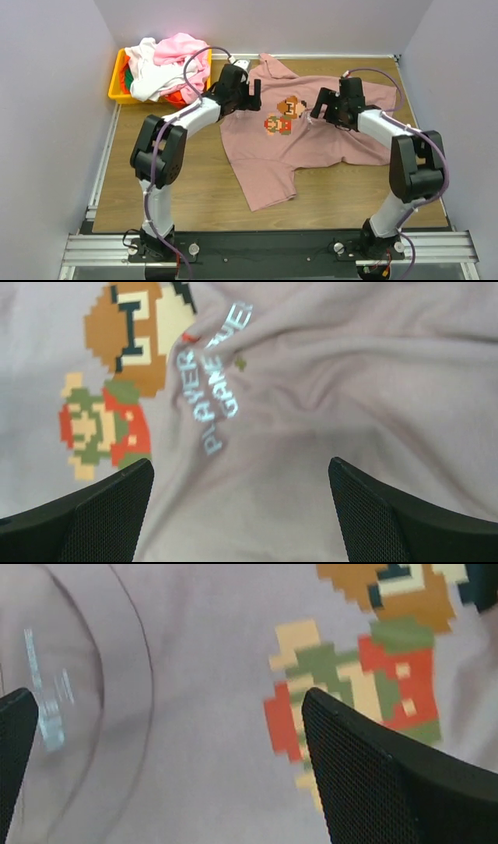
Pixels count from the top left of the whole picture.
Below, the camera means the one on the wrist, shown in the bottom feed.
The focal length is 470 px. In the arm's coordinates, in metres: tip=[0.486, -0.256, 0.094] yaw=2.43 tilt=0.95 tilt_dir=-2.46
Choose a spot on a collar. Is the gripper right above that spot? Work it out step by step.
Collar: pixel (88, 586)
Going straight down, the gripper lands at: (135, 688)
Offset right in the image: about -0.021 m
Offset up in the image: about 0.046 m
Image right, in the arm's axes = (cos(yaw), sin(yaw)) = (cos(2.43), sin(2.43)) = (-0.757, 0.653)
Image up, in the arm's axes = (-sin(yaw), cos(yaw)) = (-0.653, -0.757)
Move = offset right * image right + offset up * image up = -0.021 * (-0.757, 0.653) + 0.046 * (-0.653, -0.757) = (-0.014, -0.049) m
Goal = tip + move = (0.486, -0.256) + (-0.014, -0.049) = (0.472, -0.305) m
Distance to move = sqrt((-0.014)^2 + (-0.049)^2) = 0.051 m
Lined up (within 0.02 m)? 0.051 >= 0.02, so no
